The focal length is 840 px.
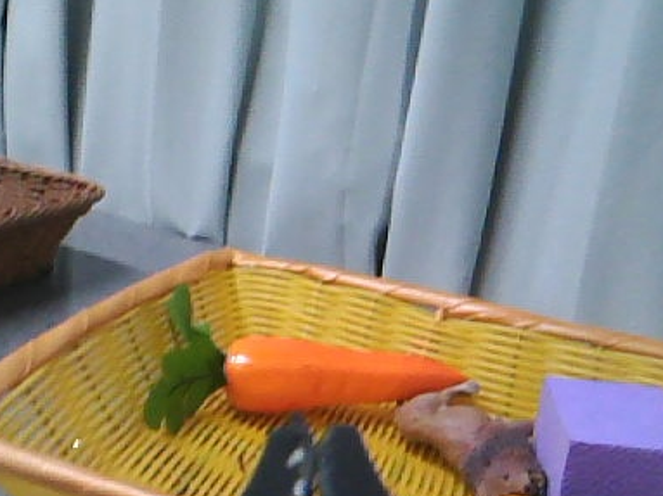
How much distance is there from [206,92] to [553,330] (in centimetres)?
41.5

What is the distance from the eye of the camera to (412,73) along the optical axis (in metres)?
0.683

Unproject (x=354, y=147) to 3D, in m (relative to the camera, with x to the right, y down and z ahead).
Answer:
(0.018, -0.082, 0.696)

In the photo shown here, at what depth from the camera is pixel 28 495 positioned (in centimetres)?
30.2

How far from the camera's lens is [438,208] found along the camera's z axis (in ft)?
2.262

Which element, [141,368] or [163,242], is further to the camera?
[163,242]

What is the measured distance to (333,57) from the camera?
68.2cm

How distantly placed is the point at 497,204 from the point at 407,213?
7.4cm

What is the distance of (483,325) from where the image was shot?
503mm

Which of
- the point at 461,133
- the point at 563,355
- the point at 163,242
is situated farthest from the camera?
the point at 163,242

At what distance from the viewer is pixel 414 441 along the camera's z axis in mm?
463

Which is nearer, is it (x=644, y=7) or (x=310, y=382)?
(x=310, y=382)

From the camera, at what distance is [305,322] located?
533mm

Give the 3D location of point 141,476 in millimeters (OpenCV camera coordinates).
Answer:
(-88, 106, 392)

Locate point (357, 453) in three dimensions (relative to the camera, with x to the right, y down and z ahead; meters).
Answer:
(0.003, 0.024, 0.100)

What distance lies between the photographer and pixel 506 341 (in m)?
0.497

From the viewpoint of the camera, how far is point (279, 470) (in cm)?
9.6

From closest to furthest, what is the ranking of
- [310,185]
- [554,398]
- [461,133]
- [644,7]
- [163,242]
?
[554,398] → [644,7] → [461,133] → [310,185] → [163,242]

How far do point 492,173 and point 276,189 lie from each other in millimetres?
187

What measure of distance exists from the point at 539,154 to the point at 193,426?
37.1 cm

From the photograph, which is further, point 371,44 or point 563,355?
point 371,44

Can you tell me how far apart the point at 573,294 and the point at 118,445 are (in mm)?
390

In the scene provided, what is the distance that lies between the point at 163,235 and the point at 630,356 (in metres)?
0.464
